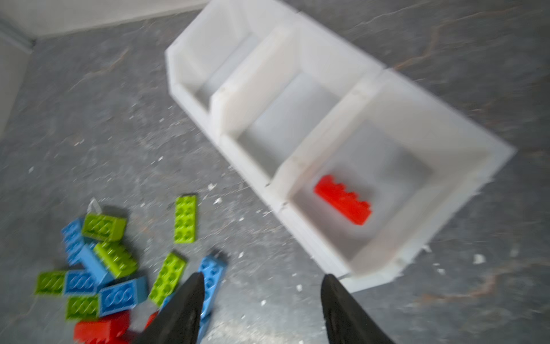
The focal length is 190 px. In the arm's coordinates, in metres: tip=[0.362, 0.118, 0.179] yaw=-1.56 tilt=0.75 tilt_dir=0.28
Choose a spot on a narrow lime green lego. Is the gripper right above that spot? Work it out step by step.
Narrow lime green lego: pixel (172, 268)
Where the gripper would land: (293, 246)
Offset right in the image ≈ -0.171 m
Offset up in the image ≈ -0.029 m
Image right, in the arm's axes = (cos(yaw), sin(yaw)) = (cos(-1.56), sin(-1.56)) = (0.011, -1.000)
Image up, in the arm's axes = (-sin(yaw), cos(yaw)) = (1.000, 0.011)
Move = offset right × image right + offset up × image up = -0.171 × (0.011, -1.000) + (-0.029) × (1.000, 0.011) = (-0.031, 0.171) m
Target = tip + move = (0.362, 0.118) + (-0.031, 0.171) = (0.331, 0.289) m
Distance to move = √((-0.031)² + 0.171²) = 0.174 m
Lined up (within 0.02 m)? 0.174 ≥ 0.02, so no
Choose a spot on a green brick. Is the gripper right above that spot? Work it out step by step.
Green brick: pixel (111, 252)
Where the gripper would land: (293, 246)
Offset right in the image ≈ -0.270 m
Offset up in the image ≈ -0.010 m
Image right, in the arm's axes = (cos(yaw), sin(yaw)) = (cos(-1.56), sin(-1.56)) = (0.011, -1.000)
Image up, in the arm's axes = (-sin(yaw), cos(yaw)) = (1.000, 0.011)
Move = offset right × image right + offset up × image up = -0.270 × (0.011, -1.000) + (-0.010) × (1.000, 0.011) = (-0.013, 0.270) m
Target = tip + move = (0.362, 0.118) + (-0.013, 0.270) = (0.349, 0.388) m
Distance to move = √((-0.013)² + 0.270²) = 0.270 m
Lined up (within 0.02 m)? 0.270 ≥ 0.02, so no
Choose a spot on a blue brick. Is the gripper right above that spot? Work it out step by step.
Blue brick: pixel (121, 296)
Where the gripper would land: (293, 246)
Offset right in the image ≈ -0.245 m
Offset up in the image ≈ -0.065 m
Image right, in the arm's axes = (cos(yaw), sin(yaw)) = (cos(-1.56), sin(-1.56)) = (0.011, -1.000)
Image up, in the arm's axes = (-sin(yaw), cos(yaw)) = (1.000, 0.011)
Move = offset right × image right + offset up × image up = -0.245 × (0.011, -1.000) + (-0.065) × (1.000, 0.011) = (-0.068, 0.244) m
Target = tip + move = (0.362, 0.118) + (-0.068, 0.244) = (0.294, 0.362) m
Distance to move = √((-0.068)² + 0.244²) = 0.253 m
Lined up (within 0.02 m)? 0.253 ≥ 0.02, so no
